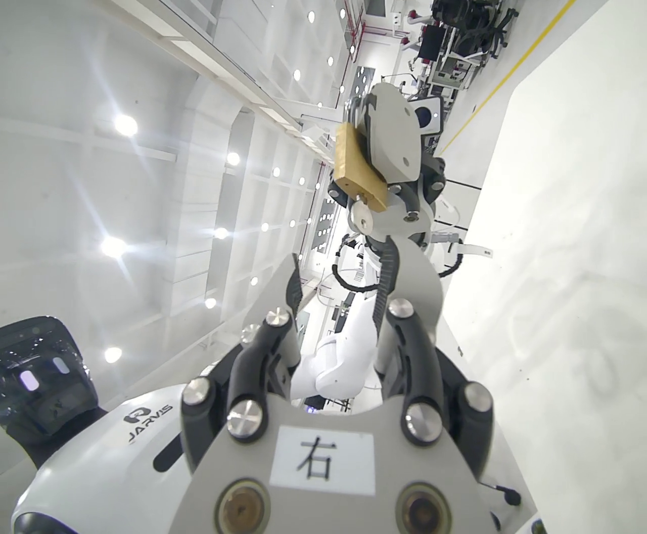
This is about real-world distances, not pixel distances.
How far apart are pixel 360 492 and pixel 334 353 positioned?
0.467 meters

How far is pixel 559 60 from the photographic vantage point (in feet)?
1.213

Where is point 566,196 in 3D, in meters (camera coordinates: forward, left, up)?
(0.299, -0.307, 0.075)

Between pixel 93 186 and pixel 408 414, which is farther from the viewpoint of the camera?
pixel 93 186

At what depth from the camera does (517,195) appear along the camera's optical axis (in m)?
0.422

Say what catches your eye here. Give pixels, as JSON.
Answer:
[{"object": "lock", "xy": [357, 167]}, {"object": "key", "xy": [363, 217]}]

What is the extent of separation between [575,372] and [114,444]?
0.512 meters

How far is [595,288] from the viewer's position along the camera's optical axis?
23.0cm

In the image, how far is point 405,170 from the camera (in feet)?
0.587

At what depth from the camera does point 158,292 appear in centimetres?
424.6

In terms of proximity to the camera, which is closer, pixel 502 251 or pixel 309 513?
pixel 309 513

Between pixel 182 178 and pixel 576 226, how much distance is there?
454.2cm

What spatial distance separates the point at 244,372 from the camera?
0.262ft

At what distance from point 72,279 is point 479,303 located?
4279mm

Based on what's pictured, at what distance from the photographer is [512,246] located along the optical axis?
0.401 meters

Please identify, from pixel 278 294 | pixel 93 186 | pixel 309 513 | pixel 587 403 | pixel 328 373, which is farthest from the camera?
pixel 93 186

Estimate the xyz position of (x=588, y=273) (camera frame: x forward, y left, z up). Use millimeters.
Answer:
(242, -274, -20)

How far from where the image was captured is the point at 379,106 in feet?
0.544
